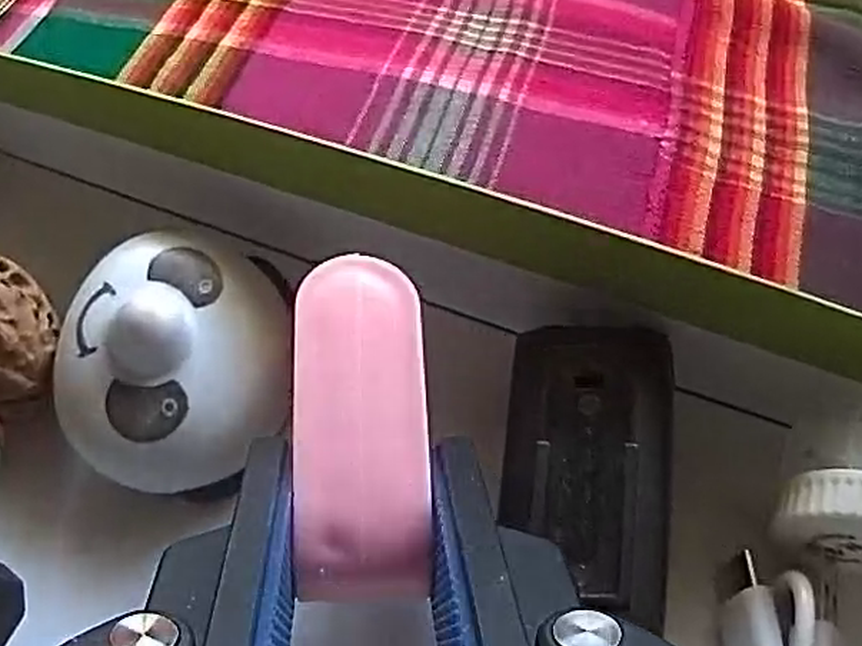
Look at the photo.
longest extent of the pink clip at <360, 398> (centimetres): 4.7
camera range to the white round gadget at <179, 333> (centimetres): 13.5
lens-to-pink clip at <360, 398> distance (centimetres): 11.3
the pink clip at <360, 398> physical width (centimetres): 1.7
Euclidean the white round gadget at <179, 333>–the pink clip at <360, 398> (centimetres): 3.6
